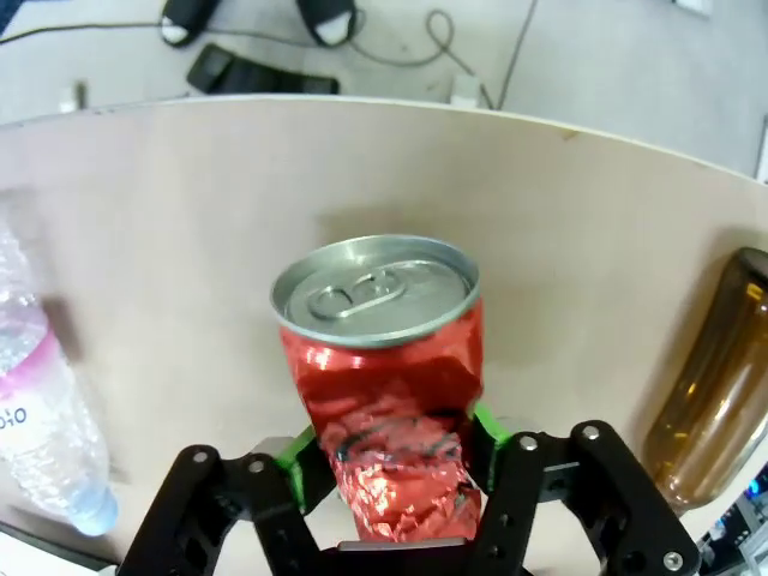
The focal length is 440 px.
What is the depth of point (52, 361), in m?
0.136
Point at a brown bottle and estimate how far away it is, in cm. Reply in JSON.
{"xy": [708, 429], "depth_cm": 14.0}
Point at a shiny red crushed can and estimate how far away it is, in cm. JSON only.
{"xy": [379, 312], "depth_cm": 10.3}
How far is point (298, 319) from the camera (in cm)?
10.4
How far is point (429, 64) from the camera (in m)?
0.851
